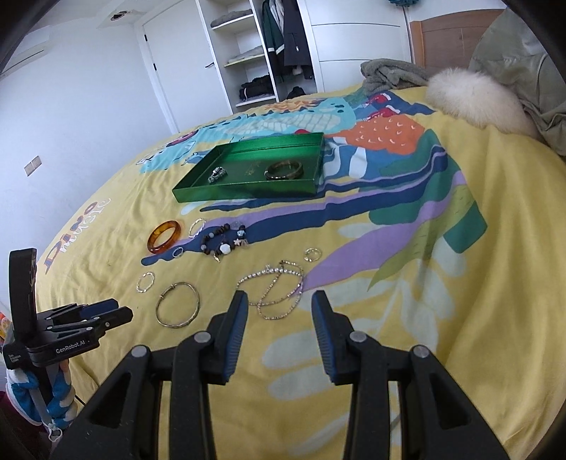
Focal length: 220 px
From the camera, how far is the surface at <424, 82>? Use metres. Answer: Looks like 0.504 metres.
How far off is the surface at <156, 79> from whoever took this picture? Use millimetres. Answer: Approximately 1734 millimetres.
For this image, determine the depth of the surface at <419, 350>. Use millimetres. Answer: Its depth is about 63 millimetres.
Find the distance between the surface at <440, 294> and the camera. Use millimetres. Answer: 162 millimetres or so.
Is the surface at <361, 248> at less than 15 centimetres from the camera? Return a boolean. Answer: False
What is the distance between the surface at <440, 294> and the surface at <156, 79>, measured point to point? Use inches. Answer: Close to 117.0 inches.
